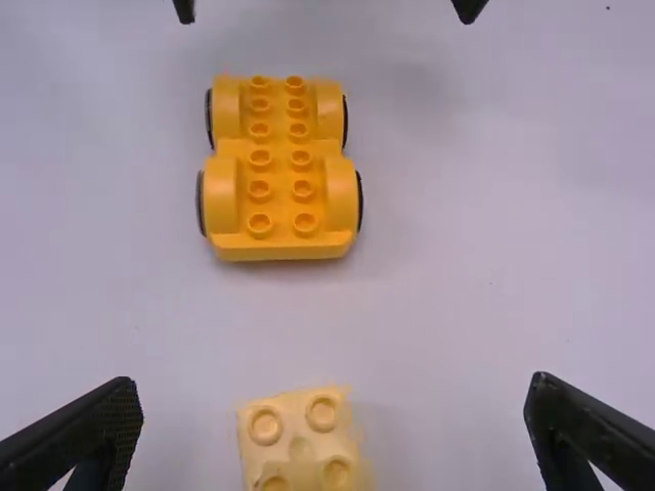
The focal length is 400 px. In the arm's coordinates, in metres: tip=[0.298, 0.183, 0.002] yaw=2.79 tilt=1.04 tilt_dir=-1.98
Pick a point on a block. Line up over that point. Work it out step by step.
Block: at (303, 441)
Where the gripper would land: (323, 416)
Offset right in the image ≈ -0.005 m
Offset up in the image ≈ -0.006 m
Image right, in the arm's axes = (cos(yaw), sin(yaw)) = (cos(2.79), sin(2.79)) = (-0.939, 0.344)
Image up, in the arm's axes = (-sin(yaw), cos(yaw)) = (-0.344, -0.939)
Move = offset right × image right + offset up × image up = -0.005 × (-0.939, 0.344) + (-0.006) × (-0.344, -0.939) = (0.007, 0.004) m
New position = tip + move = (0.298, 0.183) + (0.007, 0.004) = (0.305, 0.187) m
Length of the move = √(0.007² + 0.004²) = 0.008 m
Lined up to begin with (within 0.02 m)? 0.008 < 0.02, so yes
